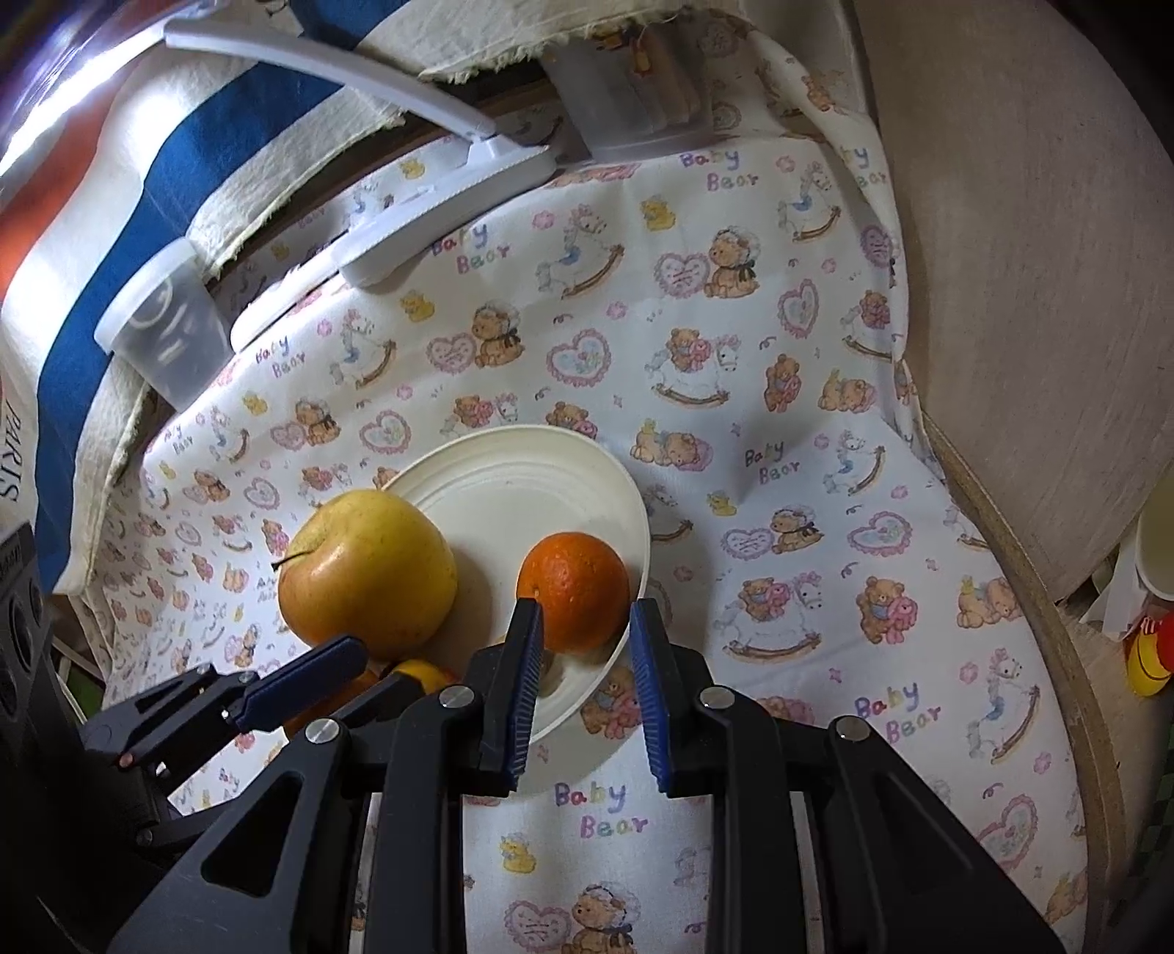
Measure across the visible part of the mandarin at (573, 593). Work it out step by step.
Real span ≈ 4.9 cm
Opposite edges: (558, 653), (589, 534)
Span in the image = sqrt((589 - 558)^2 + (653 - 534)^2) = 123 px
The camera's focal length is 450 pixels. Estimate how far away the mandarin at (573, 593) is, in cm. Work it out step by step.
Depth = focal length * real span / span in the image = 450 * 4.9 / 123 = 17.9 cm
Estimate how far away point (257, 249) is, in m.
0.254
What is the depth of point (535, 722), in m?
0.166
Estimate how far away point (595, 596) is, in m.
0.164
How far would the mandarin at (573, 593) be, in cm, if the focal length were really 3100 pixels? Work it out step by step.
Depth = focal length * real span / span in the image = 3100 * 4.9 / 123 = 123.5 cm
